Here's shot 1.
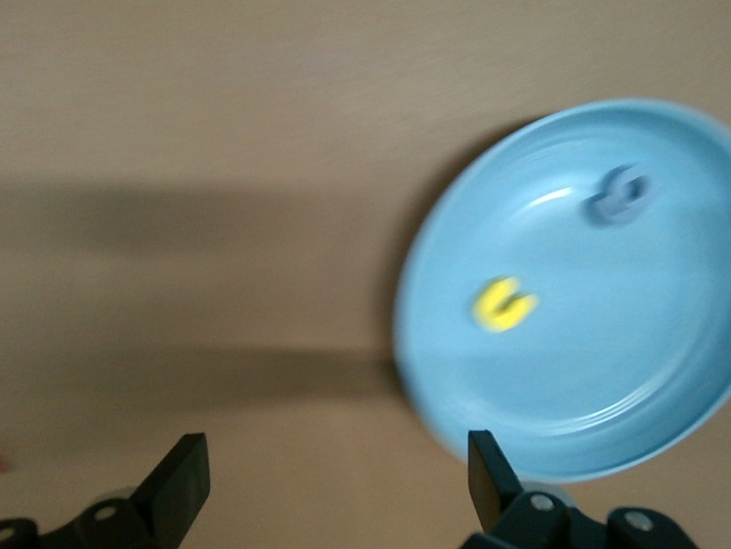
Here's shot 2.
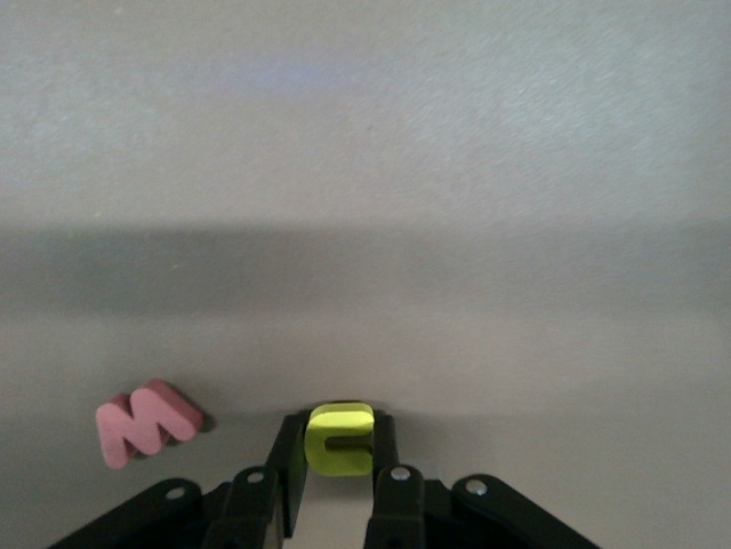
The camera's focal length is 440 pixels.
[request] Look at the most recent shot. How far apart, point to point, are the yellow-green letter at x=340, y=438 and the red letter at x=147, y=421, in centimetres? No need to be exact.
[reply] 7 centimeters
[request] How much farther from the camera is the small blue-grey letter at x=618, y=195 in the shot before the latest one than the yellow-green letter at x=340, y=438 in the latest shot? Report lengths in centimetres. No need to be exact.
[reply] 7 centimeters
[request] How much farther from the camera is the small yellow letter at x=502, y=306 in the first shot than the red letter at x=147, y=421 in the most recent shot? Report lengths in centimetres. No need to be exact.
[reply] 7 centimeters
